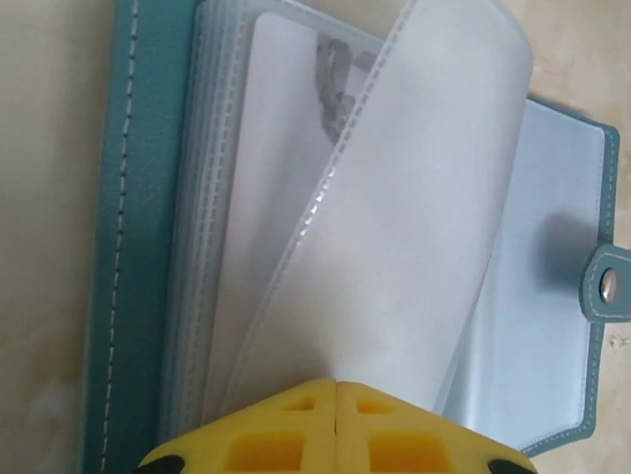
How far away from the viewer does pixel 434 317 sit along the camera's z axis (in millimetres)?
109

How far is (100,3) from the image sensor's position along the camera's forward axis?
0.08 metres

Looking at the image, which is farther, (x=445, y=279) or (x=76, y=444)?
(x=445, y=279)

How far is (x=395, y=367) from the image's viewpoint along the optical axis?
104mm

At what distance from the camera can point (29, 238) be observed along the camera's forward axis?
0.08 metres

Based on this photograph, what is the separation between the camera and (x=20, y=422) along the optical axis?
0.256 feet

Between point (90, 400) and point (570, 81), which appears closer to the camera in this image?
point (90, 400)

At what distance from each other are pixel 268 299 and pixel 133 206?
0.087 ft

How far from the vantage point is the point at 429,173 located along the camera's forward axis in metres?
0.10

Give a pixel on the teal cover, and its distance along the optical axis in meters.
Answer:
[146,173], 0.080 meters

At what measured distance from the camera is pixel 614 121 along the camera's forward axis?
0.590 ft

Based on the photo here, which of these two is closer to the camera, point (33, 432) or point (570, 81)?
point (33, 432)

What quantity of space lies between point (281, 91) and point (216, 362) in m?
0.05

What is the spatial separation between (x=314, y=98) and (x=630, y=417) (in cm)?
20.1

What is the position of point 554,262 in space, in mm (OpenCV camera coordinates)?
(70, 7, 142)

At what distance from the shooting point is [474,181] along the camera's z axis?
109mm

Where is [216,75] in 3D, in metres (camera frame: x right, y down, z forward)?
(-0.016, -0.026, 0.079)

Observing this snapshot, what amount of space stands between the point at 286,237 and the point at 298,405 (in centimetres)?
2.8
